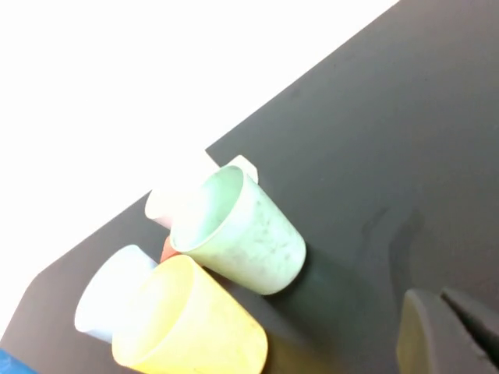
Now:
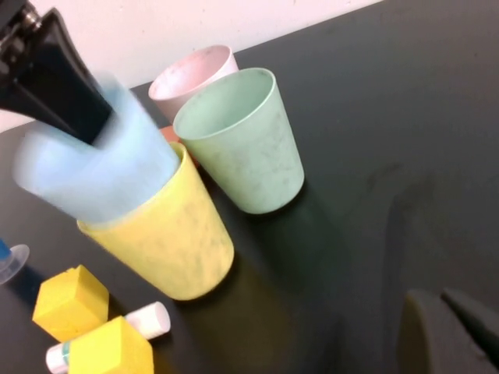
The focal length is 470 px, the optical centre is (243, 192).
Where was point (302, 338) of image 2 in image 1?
out of view
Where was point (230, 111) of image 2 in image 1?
[218, 207]
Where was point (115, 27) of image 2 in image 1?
[107, 152]
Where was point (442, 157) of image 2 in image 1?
[422, 189]
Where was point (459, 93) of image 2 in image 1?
[420, 121]
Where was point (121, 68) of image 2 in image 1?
[124, 185]
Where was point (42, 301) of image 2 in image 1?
out of view
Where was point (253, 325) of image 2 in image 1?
out of view
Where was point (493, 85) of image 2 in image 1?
[449, 104]
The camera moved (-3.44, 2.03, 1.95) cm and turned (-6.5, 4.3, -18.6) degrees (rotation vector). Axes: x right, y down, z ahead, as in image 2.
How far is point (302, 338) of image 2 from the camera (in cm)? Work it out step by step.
In image 1: out of view, so can't triangulate
Depth ≈ 26.2 cm
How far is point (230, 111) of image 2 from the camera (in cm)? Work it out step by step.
In image 1: (218, 207)
Lens distortion: small
With the camera's turn undone = (218, 207) rotated by (6.5, -4.3, 18.6) degrees = (188, 140)
Parallax in x = 188 - 230 = -42 px
Pixels from centre = 188 - 243 = -55 px
Depth = (focal length · move right - pixels from centre · move ahead) / parallax = (470 · (-3.44) - (-55) · 1.95) / (-42) = (-1616.8 - (-107.25)) / (-42) = -1509.55 / (-42) = 35.9 cm
